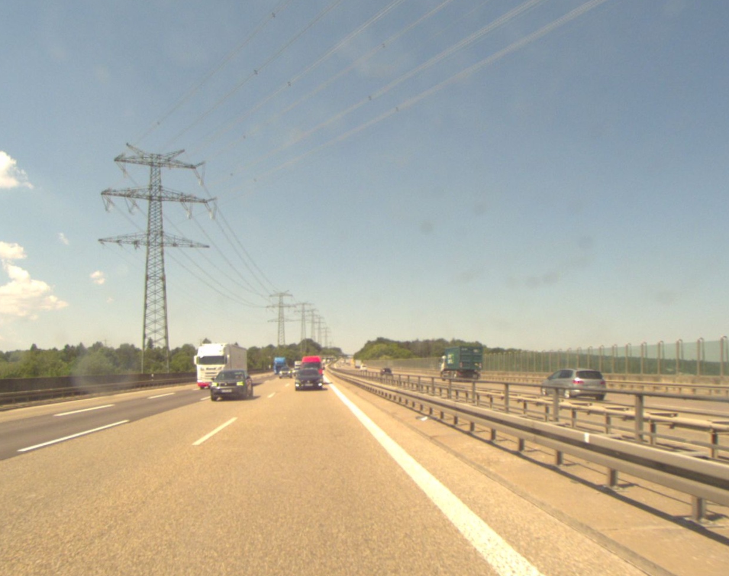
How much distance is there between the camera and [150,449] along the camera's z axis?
35.6 ft

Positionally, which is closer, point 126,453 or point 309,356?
point 126,453

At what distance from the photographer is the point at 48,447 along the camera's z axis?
11.3 metres

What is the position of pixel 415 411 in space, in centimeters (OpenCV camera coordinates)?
(159, 410, 1763)

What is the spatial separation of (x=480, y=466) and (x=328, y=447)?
3622 millimetres

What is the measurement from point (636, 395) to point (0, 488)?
77.5 ft

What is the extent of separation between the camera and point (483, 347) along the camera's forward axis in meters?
57.5

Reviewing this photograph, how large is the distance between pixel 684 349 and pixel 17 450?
40.5 meters

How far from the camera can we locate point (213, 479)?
7.77m

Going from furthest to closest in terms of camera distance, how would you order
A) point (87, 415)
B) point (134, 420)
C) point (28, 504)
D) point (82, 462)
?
point (87, 415) > point (134, 420) > point (82, 462) > point (28, 504)

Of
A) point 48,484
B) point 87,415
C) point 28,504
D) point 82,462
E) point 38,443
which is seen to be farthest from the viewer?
point 87,415

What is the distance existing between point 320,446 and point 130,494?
4.64 metres

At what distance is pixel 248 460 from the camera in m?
9.34

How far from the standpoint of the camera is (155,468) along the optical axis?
8.77 meters

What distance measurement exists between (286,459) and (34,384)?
25.5 meters

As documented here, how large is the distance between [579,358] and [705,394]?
17322mm

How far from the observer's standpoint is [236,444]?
1135 centimetres

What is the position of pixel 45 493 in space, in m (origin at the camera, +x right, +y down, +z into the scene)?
(-4.55, 2.88, 6.85)

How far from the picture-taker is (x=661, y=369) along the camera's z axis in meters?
40.7

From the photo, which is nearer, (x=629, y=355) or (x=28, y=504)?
(x=28, y=504)

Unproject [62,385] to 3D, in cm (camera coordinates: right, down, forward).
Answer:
(-1906, 596, 3137)

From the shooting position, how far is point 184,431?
45.6 feet

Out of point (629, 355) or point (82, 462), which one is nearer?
point (82, 462)
